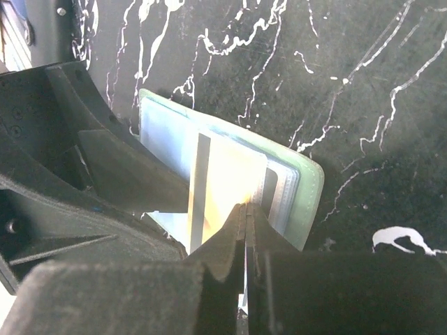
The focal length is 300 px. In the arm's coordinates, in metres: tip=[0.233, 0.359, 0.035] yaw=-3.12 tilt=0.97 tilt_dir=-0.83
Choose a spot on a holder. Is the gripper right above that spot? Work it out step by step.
Holder: pixel (307, 202)
Spot straight below the gripper: (265, 196)
Gap right in the picture ≈ 0.030 m
Gap up in the picture ≈ 0.003 m
Picture right, in the arm's axes = (cos(yaw), sin(yaw)) = (cos(-3.12), sin(-3.12)) = (-1.000, -0.022)
Picture up, in the arm's axes = (-sin(yaw), cos(yaw)) = (0.022, -1.000)
Move = gap right · picture right + gap up · picture up = 0.030 · (-1.000, -0.022) + 0.003 · (0.022, -1.000) = (-0.030, -0.004) m
Target = tip + move = (0.233, 0.359) + (-0.030, -0.004) = (0.203, 0.355) m
Length of the move = √((-0.030)² + (-0.004)²) = 0.030 m
Lined up (within 0.02 m)? 0.030 ≥ 0.02, so no
